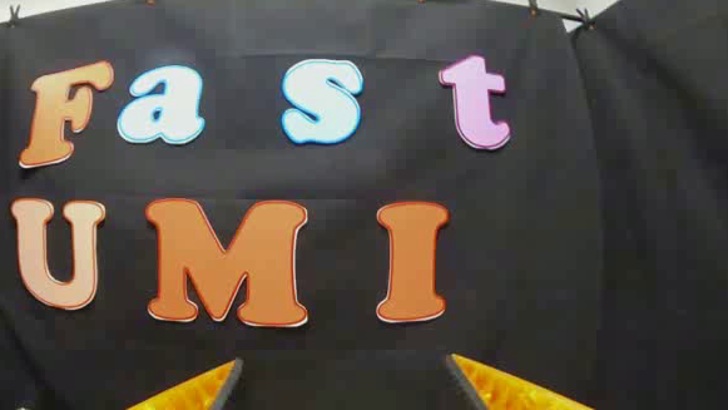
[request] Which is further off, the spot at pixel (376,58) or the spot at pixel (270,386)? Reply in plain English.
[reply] The spot at pixel (376,58), it's more distant.
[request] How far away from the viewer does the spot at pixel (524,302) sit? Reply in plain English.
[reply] Looks like 885 mm.
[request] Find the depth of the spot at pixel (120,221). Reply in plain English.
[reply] Close to 754 mm.
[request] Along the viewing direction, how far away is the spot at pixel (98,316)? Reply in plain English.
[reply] About 712 mm.
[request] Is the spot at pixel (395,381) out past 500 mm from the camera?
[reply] Yes.
